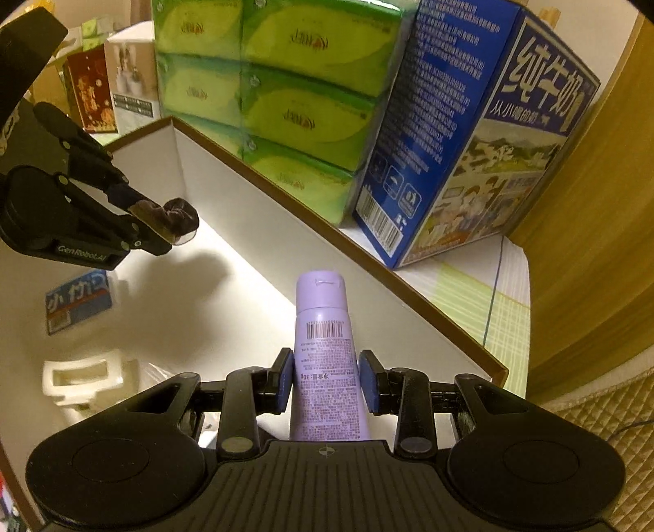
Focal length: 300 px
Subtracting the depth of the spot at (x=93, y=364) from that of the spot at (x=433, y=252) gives 15 centimetres.
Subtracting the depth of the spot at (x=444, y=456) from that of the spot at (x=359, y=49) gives 12 centimetres.
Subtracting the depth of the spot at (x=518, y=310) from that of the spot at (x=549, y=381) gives 28 centimetres.
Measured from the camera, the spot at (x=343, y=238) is 17 centimetres away.
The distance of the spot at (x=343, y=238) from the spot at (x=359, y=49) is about 15 centimetres.
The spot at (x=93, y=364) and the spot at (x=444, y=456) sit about 24 centimetres from each other.
